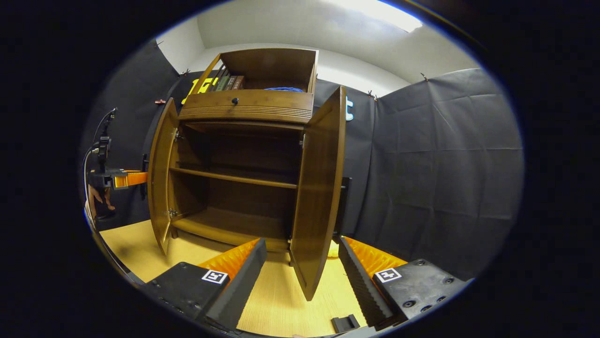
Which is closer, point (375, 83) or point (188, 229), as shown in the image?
point (188, 229)

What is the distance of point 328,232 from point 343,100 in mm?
247

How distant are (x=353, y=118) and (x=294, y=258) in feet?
3.94

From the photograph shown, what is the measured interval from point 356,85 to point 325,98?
1.703 ft

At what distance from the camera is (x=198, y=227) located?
0.52 meters

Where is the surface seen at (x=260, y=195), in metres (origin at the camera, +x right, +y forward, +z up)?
(-0.225, 0.816, -0.149)

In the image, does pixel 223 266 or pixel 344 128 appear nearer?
pixel 223 266

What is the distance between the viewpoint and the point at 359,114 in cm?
115.2

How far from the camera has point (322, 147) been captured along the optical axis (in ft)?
0.98

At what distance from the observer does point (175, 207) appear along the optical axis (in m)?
0.48

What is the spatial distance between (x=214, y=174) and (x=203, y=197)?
0.39 metres

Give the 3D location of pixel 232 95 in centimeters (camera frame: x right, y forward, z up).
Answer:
(-26.9, 47.8, 34.4)

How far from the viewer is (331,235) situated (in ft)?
0.71

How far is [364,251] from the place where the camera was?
104 millimetres

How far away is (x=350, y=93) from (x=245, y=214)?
4.603 feet

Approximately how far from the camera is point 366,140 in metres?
1.16

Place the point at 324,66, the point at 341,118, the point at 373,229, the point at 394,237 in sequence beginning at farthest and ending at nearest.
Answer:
the point at 324,66 → the point at 373,229 → the point at 394,237 → the point at 341,118

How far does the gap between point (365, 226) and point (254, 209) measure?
872 millimetres

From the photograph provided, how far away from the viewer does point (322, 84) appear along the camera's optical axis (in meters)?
1.11

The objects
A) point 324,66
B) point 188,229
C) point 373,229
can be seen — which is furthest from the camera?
point 324,66

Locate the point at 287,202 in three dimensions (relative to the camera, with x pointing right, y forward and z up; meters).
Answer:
(-0.078, 0.837, -0.193)

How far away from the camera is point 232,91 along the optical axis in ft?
1.57

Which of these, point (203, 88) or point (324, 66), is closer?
point (203, 88)
